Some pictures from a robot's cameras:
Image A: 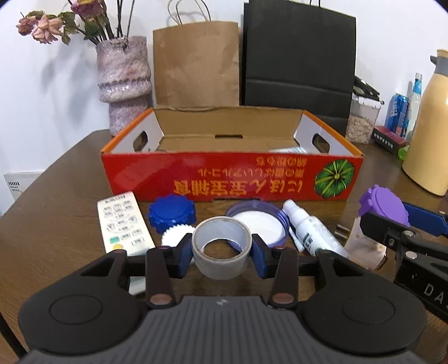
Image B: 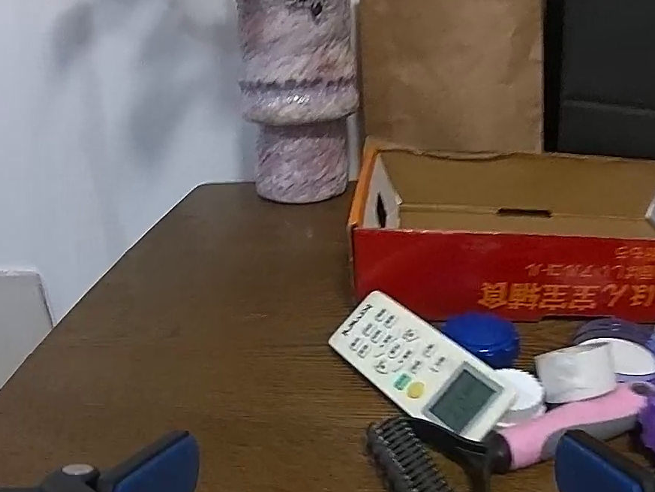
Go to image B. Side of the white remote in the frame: right.
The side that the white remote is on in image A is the left.
